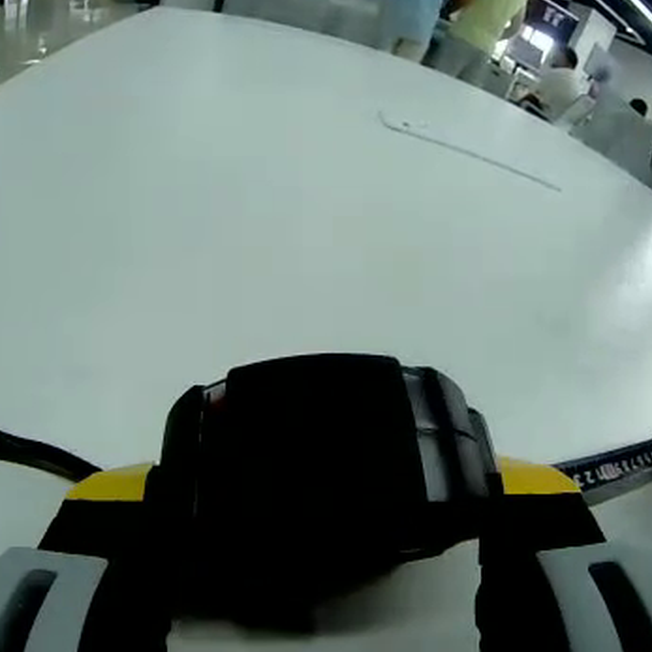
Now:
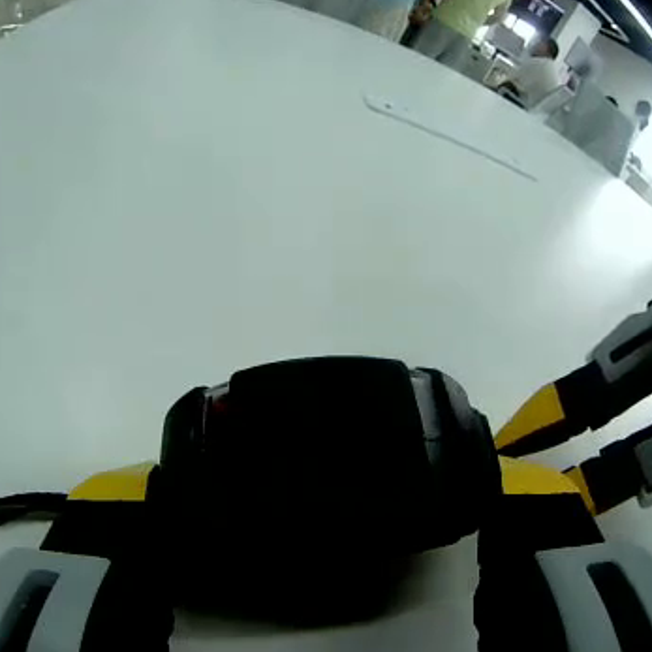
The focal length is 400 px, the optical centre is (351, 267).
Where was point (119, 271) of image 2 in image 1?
[144, 288]
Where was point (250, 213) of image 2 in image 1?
[272, 231]
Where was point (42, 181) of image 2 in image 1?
[69, 206]
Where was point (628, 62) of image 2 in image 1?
[646, 65]
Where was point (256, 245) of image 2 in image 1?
[277, 261]
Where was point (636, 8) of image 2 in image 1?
[648, 9]
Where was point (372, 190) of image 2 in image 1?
[393, 206]
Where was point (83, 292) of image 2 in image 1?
[109, 308]
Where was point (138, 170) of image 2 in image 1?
[161, 193]
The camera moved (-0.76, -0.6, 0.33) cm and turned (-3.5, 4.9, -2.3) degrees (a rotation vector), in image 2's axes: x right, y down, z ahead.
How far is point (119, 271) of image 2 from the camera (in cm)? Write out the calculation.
Match in image 1: (144, 288)
Lens distortion: too large to triangulate
Depth ≈ 15.9 cm
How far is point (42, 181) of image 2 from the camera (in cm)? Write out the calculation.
Match in image 1: (69, 206)
Lens distortion: too large to triangulate
Depth ≈ 17.0 cm
